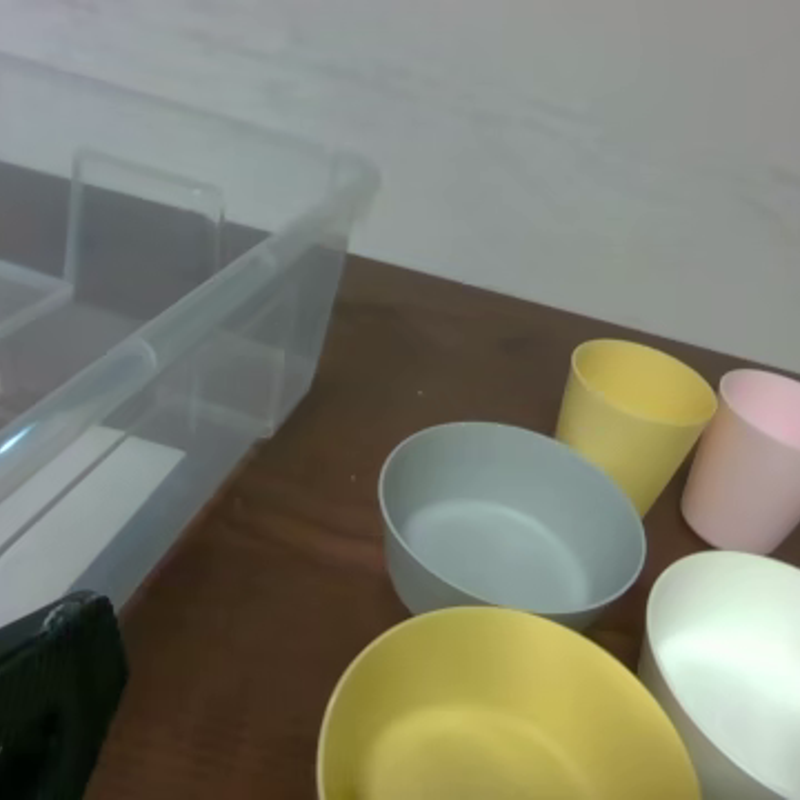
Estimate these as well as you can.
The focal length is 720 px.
Along the gripper frame's vertical axis, how far is the yellow bowl at pixel 490,710 from where the gripper points? No need to be exact. Reply in plain English.
Answer:
Relative to where the jaws point in the wrist view, the yellow bowl at pixel 490,710 is 149mm down.
How far apart sideways are the gripper tips and the pink cup at pixel 781,443, and in what direction? No need to be exact. Reply in plain English.
Answer:
Lining my fingers up with the pink cup at pixel 781,443 takes a sideways move of 154mm to the right.
Estimate how far from the lens the grey bowl at pixel 514,523 is. No need to be exact. Reply in plain English.
Answer:
From the lens, the grey bowl at pixel 514,523 is about 370mm away.
Is 200mm more than the distance from the fingertips to the yellow cup at pixel 618,432?
Answer:
No
In which direction and by how much should the end effector translate sideways to align with the grey bowl at pixel 514,523? No need to be exact. Reply in plain English.
Answer:
The side-to-side move that centers the gripper on the grey bowl at pixel 514,523 is 28mm to the right.
Compute the distance along the gripper's forward axis from the finger tips to the pink cup at pixel 781,443. No need to be exact. Reply in plain English.
Answer:
The gripper's remaining advance to be level with the pink cup at pixel 781,443 is 233mm.
